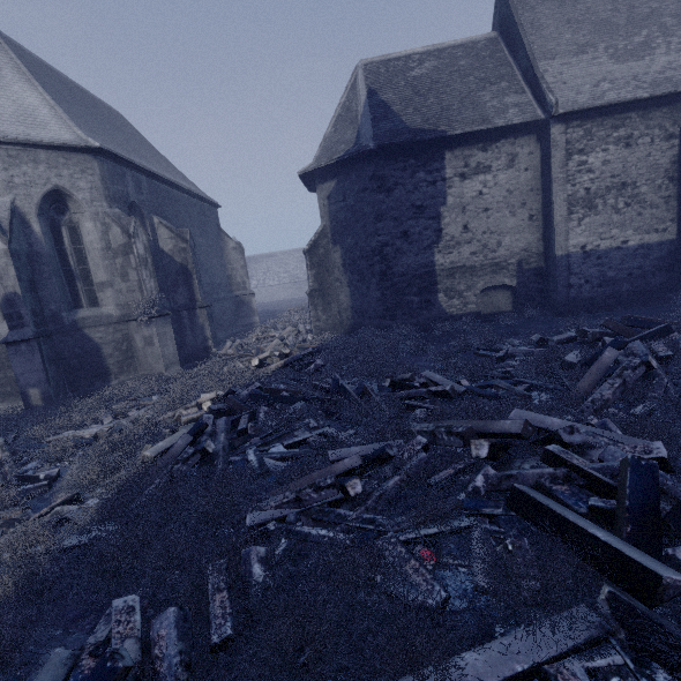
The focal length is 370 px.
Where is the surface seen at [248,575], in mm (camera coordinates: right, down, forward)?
(-793, 2027, 3171)

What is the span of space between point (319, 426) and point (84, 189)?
1064 centimetres

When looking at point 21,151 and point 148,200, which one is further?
point 148,200

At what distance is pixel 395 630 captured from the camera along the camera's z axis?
7.97ft

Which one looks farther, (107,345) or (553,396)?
(107,345)

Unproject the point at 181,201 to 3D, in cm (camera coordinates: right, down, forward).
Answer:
(-732, -642, 1685)

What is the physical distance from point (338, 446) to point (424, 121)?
13087 millimetres

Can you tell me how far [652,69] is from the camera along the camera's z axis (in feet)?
41.7

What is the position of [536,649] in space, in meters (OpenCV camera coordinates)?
(1.25, 1.97, 2.39)

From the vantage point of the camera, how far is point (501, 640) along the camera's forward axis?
247 cm

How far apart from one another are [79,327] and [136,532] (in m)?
9.74

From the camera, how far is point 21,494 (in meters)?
5.55

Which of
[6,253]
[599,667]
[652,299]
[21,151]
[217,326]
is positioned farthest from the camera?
[217,326]

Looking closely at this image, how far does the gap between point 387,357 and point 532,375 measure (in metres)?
4.41

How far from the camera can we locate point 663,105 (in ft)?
41.1

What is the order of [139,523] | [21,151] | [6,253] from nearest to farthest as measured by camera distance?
1. [139,523]
2. [6,253]
3. [21,151]

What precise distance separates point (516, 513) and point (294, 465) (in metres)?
2.89

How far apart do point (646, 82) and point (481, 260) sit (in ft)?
24.3

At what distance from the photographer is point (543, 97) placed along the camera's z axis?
12.9 meters

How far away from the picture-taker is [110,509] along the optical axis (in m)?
4.19

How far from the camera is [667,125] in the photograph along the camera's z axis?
12629 millimetres

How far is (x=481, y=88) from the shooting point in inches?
557
